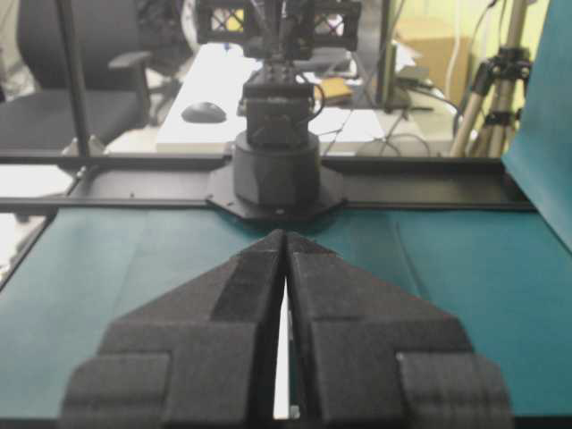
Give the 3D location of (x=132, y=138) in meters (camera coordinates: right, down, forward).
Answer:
(-0.474, -0.269, 1.842)

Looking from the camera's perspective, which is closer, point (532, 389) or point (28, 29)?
point (532, 389)

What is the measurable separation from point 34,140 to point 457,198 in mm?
1256

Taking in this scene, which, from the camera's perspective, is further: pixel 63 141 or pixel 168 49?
pixel 168 49

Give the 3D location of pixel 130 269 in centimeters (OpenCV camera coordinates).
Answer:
(-16.8, 5.2, 64.4)

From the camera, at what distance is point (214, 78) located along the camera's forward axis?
168.6 centimetres

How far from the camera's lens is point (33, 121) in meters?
1.75

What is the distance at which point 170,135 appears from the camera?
1298 millimetres

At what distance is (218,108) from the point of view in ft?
4.66

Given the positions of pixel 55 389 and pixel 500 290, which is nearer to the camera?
pixel 55 389

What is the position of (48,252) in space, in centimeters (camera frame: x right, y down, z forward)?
(-26.9, 3.4, 66.9)

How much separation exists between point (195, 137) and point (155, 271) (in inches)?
27.35

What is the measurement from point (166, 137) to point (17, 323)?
0.78 metres

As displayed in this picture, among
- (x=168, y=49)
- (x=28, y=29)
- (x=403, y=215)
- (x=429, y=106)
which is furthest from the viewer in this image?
(x=168, y=49)

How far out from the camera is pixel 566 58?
2.222 ft

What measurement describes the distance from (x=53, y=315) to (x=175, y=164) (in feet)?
1.19

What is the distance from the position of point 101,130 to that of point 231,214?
1.07 metres

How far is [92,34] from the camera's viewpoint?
1.94m

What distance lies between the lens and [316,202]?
0.75m

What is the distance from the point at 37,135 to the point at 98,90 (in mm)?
406

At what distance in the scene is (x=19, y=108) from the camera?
6.085ft

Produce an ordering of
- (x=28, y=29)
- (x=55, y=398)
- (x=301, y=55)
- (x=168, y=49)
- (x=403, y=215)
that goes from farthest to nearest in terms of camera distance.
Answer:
1. (x=168, y=49)
2. (x=28, y=29)
3. (x=403, y=215)
4. (x=301, y=55)
5. (x=55, y=398)

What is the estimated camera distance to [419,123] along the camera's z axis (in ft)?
4.66
